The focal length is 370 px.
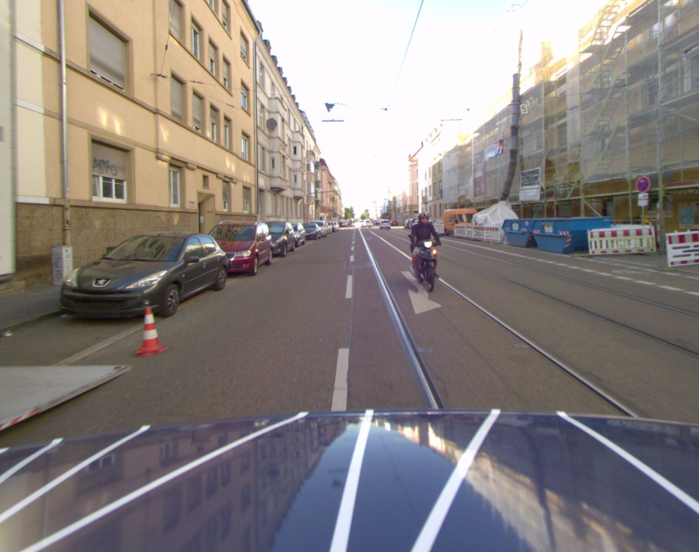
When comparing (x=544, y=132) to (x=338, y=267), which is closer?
(x=338, y=267)

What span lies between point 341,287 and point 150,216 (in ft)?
26.0

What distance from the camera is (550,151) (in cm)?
2030

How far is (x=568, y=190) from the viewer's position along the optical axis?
19.4m

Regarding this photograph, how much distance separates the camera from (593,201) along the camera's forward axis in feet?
63.2

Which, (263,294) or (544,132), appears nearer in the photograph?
(263,294)

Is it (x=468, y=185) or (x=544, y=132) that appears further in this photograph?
(x=468, y=185)

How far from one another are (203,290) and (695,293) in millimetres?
10516

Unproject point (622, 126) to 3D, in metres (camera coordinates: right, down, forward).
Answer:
(13.20, -7.17, 16.45)

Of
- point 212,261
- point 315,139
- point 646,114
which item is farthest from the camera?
point 315,139

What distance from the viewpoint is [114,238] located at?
37.0 feet

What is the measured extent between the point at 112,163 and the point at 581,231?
17025mm

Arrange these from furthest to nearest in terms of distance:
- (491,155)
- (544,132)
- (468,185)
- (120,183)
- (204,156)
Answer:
(468,185), (491,155), (544,132), (204,156), (120,183)

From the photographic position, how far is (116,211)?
1121 centimetres

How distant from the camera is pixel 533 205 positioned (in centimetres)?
2618

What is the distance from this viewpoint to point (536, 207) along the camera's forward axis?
77.9 feet

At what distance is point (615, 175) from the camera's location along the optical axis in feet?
48.3

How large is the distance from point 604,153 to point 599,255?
5.14 meters

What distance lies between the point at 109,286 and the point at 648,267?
1432 centimetres

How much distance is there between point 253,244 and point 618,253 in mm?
13194

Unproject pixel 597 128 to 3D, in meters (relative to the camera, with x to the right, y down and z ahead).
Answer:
(11.45, -6.76, 15.77)

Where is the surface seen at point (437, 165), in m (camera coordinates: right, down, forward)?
(14.06, -17.61, 56.73)

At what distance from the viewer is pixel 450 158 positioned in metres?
41.2
